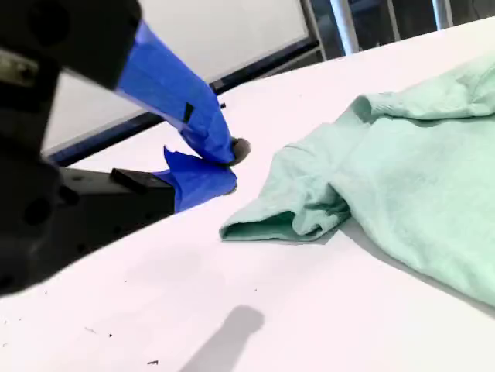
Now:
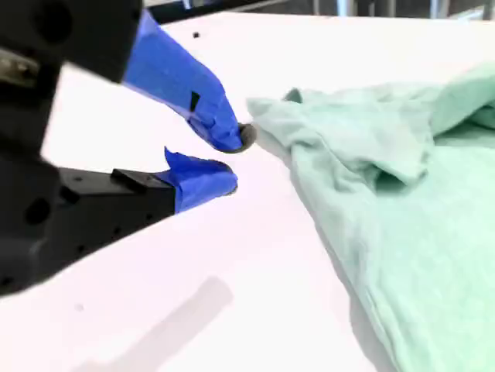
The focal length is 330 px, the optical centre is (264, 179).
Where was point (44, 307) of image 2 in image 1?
[127, 360]
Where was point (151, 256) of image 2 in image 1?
[226, 289]
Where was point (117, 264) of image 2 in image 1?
[193, 303]
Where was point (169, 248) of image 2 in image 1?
[243, 278]
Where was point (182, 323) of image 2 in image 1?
[275, 359]
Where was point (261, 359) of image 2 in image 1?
out of view
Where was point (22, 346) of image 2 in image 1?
out of view
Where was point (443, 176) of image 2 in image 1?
out of view
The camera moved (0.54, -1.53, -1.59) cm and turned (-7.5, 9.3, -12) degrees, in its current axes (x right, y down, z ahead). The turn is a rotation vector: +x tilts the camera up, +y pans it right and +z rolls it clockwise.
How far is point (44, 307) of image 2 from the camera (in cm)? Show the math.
Match in image 1: (127, 360)
Lens distortion: too large to triangulate
Depth: about 15.6 cm
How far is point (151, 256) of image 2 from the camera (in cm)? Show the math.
Match in image 1: (226, 289)
Lens distortion: too large to triangulate
Depth: about 17.6 cm
